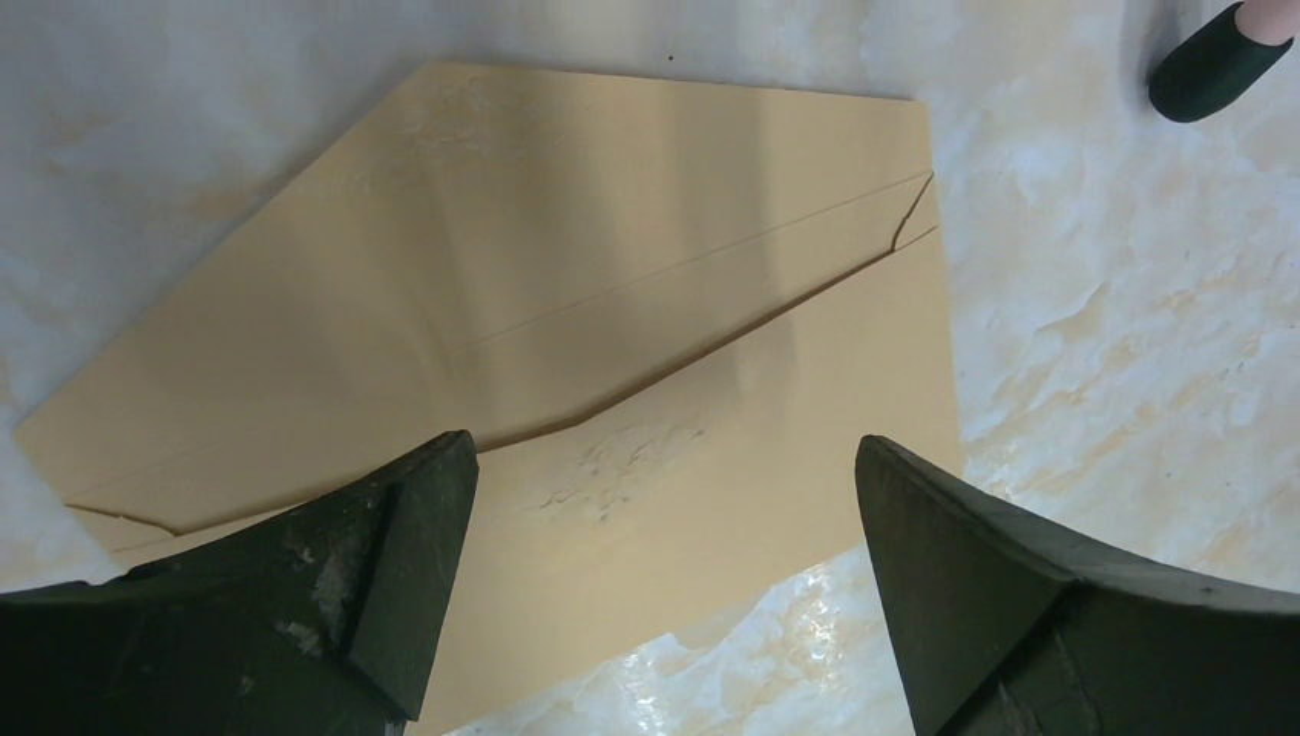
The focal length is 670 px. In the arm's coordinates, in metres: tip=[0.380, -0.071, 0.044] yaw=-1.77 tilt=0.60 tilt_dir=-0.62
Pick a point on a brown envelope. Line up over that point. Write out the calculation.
Brown envelope: at (552, 241)
Spot straight below the gripper: (632, 409)
Gap right in the image ≈ -0.018 m
Gap up in the image ≈ 0.044 m
Image right, in the arm's axes = (cos(yaw), sin(yaw)) = (cos(-1.77), sin(-1.77)) = (-0.198, -0.980)
Image up, in the arm's axes = (-sin(yaw), cos(yaw)) = (0.980, -0.198)
Move = gap right × image right + gap up × image up = -0.018 × (-0.198, -0.980) + 0.044 × (0.980, -0.198) = (0.047, 0.009) m
Goal = tip + move = (0.380, -0.071) + (0.047, 0.009) = (0.427, -0.062) m
Length of the move = √(0.047² + 0.009²) = 0.048 m
Lined up before the move (within 0.02 m)? 0.048 ≥ 0.02, so no
